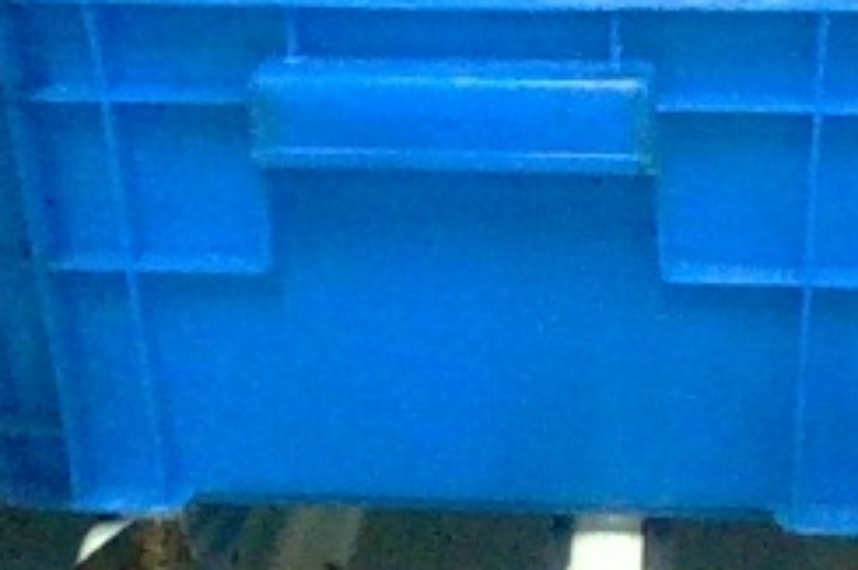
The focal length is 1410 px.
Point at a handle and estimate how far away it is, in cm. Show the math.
Location: (355, 113)
Edges: (253, 117), (649, 117)
Size in the image = 649 - 253 = 396 px
Physical size ≈ 10.2 cm
Distance = focal length · physical size / size in the image = 1410 · 10.2 / 396 = 36.3 cm
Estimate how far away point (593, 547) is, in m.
0.421
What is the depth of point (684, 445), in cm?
41.3
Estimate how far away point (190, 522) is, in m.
0.433
